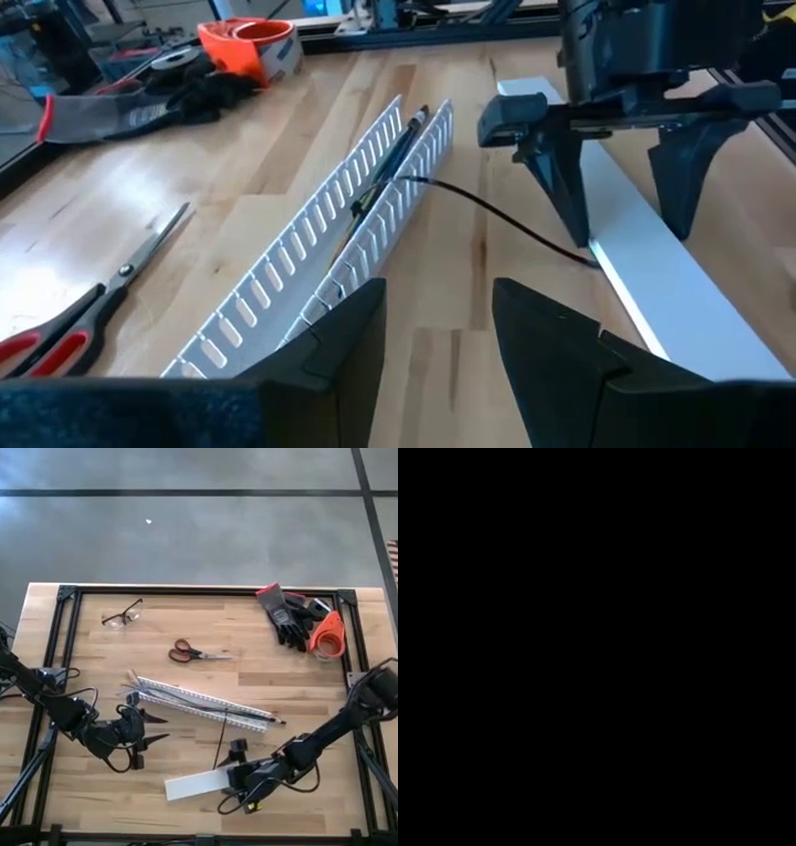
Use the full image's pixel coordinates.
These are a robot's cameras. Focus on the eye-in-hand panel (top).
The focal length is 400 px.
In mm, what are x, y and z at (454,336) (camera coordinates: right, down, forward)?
(32, 64, 237)

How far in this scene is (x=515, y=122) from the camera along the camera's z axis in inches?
9.56

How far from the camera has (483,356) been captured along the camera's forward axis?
225 mm

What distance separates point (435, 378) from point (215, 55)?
52.6 centimetres

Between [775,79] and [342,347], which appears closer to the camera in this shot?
[342,347]

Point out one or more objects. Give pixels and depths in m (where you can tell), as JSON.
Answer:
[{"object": "cables", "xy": [396, 154]}, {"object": "ziptie", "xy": [504, 216], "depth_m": 0.301}]

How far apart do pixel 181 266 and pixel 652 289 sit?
1.069 ft

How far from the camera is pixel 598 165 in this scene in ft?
1.070

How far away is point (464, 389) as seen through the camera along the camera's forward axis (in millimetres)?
213

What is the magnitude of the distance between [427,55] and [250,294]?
432mm

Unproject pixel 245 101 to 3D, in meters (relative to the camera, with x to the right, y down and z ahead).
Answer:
(-0.199, -0.161, 0.514)

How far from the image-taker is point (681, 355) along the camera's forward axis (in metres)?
0.205

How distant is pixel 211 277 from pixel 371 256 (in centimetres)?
12.7

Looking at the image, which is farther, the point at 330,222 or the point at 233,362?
the point at 330,222

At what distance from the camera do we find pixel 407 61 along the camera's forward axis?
1.762 ft

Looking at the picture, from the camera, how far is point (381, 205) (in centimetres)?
26.7

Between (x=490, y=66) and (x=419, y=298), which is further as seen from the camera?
(x=490, y=66)

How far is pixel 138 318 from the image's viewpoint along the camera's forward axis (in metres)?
0.276
